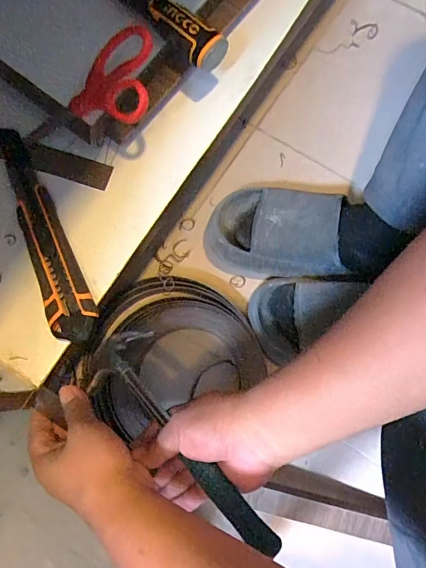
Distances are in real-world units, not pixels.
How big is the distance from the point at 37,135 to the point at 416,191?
40.4 centimetres

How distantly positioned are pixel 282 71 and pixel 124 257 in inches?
15.25

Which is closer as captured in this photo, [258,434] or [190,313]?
[258,434]

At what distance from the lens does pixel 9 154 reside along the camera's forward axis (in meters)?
0.44

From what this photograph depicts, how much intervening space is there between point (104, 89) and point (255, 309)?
0.29m

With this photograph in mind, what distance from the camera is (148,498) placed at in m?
0.30

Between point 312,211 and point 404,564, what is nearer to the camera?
point 404,564

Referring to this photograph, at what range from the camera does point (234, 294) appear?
55.3cm

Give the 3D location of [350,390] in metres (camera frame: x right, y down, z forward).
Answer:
(0.089, 0.069, 0.273)

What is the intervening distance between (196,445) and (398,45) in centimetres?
61.9

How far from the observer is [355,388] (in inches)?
10.66

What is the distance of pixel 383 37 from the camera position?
61.8cm

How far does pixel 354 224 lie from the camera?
466 mm

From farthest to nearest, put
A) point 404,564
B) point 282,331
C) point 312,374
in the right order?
point 282,331 → point 404,564 → point 312,374

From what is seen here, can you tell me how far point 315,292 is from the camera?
1.570 feet

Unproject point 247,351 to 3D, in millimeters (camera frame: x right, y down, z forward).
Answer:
(42, 84, 525)

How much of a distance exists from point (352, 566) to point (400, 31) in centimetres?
71.9

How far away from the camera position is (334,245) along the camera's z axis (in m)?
0.47

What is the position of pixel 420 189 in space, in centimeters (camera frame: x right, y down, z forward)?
(21.1, -9.6, 43.1)

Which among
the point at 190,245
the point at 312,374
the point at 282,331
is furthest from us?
the point at 190,245

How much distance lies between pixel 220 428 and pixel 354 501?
0.864 ft

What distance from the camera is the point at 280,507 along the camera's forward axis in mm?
462

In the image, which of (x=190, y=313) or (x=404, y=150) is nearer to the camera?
(x=404, y=150)
